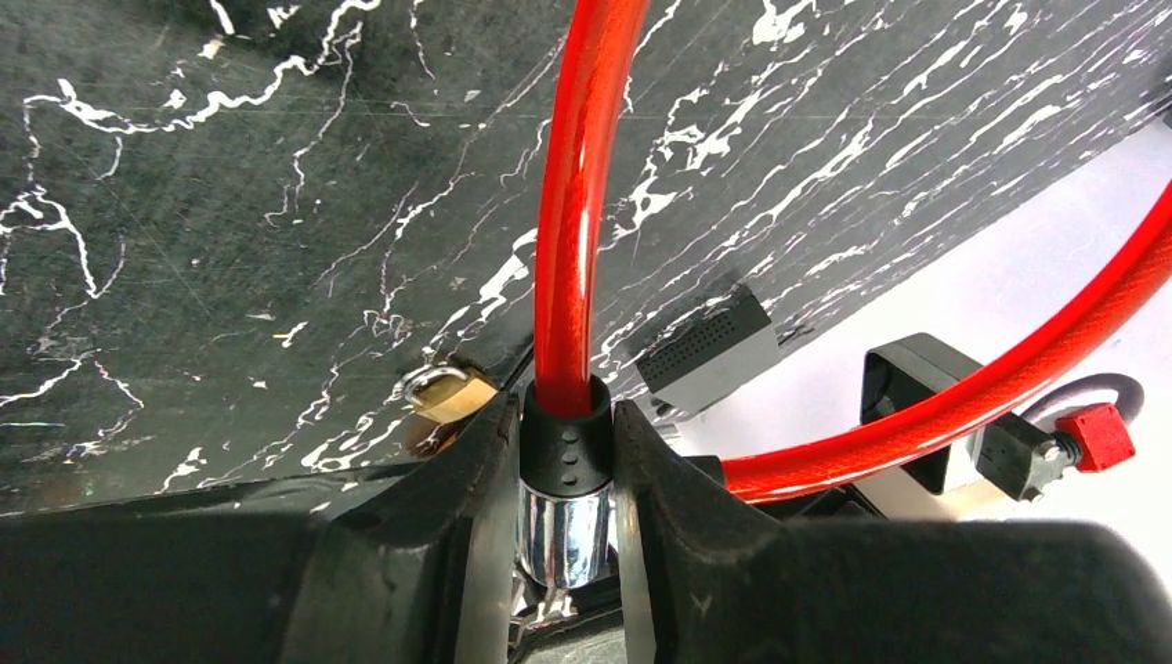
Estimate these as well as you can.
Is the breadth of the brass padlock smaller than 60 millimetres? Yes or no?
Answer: Yes
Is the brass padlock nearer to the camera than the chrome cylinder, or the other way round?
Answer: Of the brass padlock and the chrome cylinder, the one nearer the lens is the chrome cylinder.
